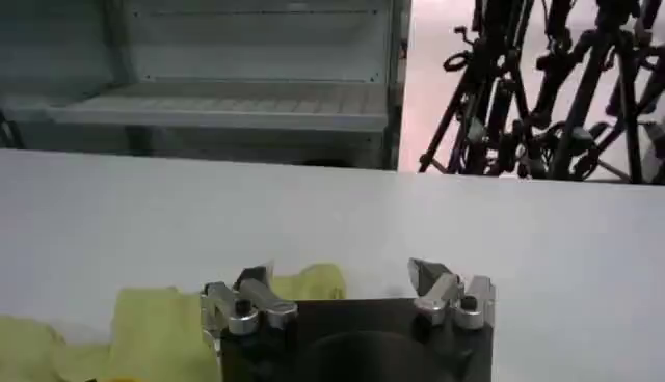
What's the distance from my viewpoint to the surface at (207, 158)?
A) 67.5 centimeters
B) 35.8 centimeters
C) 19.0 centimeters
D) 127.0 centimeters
D
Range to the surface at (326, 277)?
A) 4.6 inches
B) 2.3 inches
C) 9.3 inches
C
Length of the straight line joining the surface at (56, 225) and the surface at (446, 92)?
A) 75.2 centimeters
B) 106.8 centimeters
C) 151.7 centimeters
B
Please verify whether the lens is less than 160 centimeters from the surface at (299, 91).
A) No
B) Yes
B
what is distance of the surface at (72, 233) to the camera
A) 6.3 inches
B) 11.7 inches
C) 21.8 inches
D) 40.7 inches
B
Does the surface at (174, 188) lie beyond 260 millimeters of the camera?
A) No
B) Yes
B
